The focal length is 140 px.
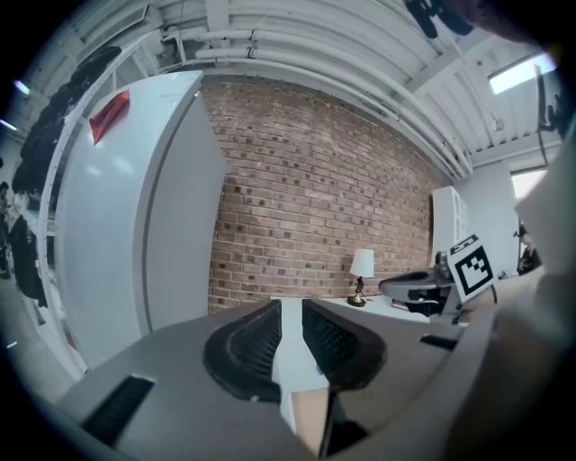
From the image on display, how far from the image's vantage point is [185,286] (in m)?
0.420

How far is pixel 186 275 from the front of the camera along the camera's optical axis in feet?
1.398

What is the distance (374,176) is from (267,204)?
3.100 ft

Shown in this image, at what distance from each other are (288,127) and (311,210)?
655 millimetres

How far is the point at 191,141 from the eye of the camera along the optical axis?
31.2 cm

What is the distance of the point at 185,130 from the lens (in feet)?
0.876

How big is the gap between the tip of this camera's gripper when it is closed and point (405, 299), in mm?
202

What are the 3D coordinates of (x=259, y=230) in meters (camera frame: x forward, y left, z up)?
(0.816, 0.178, 0.002)

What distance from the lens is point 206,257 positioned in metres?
0.629

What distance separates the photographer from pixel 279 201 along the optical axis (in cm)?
84.4

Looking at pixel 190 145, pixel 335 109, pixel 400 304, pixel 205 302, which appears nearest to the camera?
pixel 190 145

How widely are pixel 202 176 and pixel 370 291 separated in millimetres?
1342

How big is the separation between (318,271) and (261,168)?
0.777 meters

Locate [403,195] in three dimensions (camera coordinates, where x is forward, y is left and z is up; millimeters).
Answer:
(1089, -1137, 344)

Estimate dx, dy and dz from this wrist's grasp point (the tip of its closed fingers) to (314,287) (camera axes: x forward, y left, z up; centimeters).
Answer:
(76.7, -16.7, -33.8)

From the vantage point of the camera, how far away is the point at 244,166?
0.805 m

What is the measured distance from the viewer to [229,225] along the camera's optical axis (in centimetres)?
78.0

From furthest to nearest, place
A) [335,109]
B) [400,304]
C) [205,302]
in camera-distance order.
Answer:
1. [335,109]
2. [400,304]
3. [205,302]

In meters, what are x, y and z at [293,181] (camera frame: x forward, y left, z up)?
(0.866, -0.033, 0.325)

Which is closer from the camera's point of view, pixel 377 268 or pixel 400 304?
pixel 400 304

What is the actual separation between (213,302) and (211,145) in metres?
0.873

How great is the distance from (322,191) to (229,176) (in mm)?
628

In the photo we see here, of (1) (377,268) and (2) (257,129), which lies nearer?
(2) (257,129)

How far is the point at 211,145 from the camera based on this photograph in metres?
0.455

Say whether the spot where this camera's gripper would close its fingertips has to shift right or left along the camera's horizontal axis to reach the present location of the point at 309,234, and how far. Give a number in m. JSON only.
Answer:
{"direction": "right", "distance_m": 0.125}

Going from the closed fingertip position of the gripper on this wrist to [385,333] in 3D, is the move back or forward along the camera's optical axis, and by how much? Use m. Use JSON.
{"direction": "back", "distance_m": 0.064}

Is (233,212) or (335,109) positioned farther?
(335,109)
